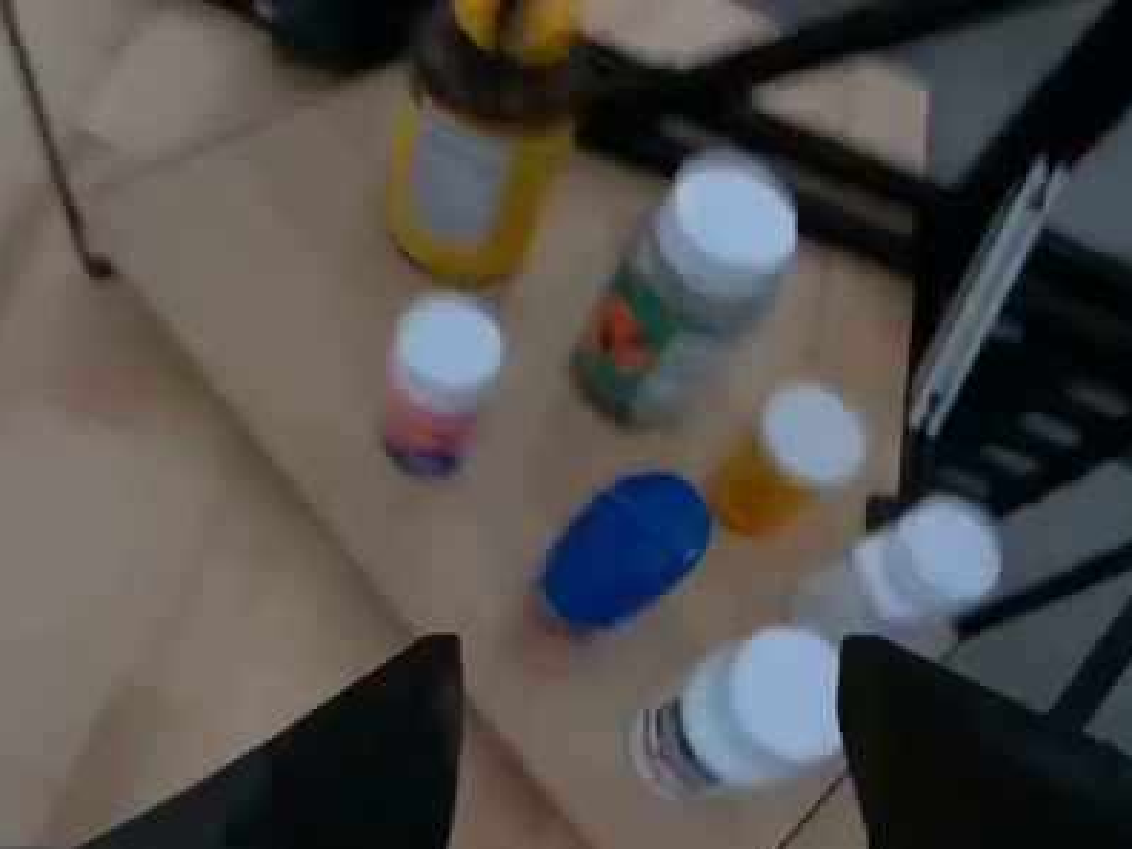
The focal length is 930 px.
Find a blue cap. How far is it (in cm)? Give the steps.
Pixel: (630, 547)
Edges: (558, 617), (690, 486)
Apparent size = √((690 - 558)² + (617 - 486)²) = 186 px
Real size ≈ 6.3 cm
Distance = focal length × real size / apparent size = 930 × 6.3 / 186 = 31.5 cm
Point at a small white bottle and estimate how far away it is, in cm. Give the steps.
Pixel: (730, 738)
Edges: (709, 652), (771, 784)
Apparent size = √((771 - 709)² + (784 - 652)²) = 146 px
Real size ≈ 4.8 cm
Distance = focal length × real size / apparent size = 930 × 4.8 / 146 = 30.6 cm
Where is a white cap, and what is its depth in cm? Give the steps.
Pixel: (444, 353)
Edges: (432, 410), (460, 297)
Apparent size = √((460 - 432)² + (410 - 297)²) = 116 px
Real size ≈ 4.3 cm
Distance = focal length × real size / apparent size = 930 × 4.3 / 116 = 34.5 cm
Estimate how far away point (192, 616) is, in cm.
39.0
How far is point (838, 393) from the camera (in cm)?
53.2
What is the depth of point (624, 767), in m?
0.369
